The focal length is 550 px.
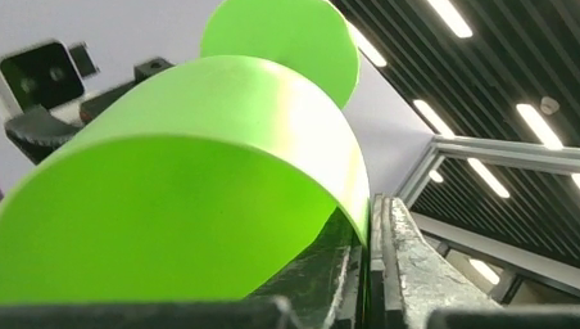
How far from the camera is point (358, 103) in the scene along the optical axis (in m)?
0.97

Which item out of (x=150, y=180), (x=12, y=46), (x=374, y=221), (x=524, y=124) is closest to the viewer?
(x=374, y=221)

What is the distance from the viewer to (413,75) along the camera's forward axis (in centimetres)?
363.8

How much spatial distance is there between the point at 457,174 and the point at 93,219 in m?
4.52

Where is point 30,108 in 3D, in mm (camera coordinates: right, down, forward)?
(-157, -35, 369)

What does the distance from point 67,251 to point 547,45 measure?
2698 millimetres

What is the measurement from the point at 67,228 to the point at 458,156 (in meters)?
0.92

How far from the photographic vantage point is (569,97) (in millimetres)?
2631

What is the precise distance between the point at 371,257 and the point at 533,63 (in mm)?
2848

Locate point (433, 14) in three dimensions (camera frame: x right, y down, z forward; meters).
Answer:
(0.787, -0.822, 2.914)

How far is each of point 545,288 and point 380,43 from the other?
2.47 metres

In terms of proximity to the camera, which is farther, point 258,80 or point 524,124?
point 524,124

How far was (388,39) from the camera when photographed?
345.0 centimetres

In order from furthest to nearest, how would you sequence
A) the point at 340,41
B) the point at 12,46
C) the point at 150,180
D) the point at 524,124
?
1. the point at 524,124
2. the point at 12,46
3. the point at 340,41
4. the point at 150,180

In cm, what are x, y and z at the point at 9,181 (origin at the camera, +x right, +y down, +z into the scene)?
(-36.9, 2.1, 81.1)

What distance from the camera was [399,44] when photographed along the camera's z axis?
3.39m

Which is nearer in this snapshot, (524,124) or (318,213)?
(318,213)

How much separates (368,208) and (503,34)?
2767 mm

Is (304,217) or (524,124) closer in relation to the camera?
(304,217)

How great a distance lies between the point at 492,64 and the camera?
2900 millimetres

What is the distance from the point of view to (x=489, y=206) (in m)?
4.49

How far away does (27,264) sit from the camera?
0.13 m

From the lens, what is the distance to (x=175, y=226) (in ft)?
0.52
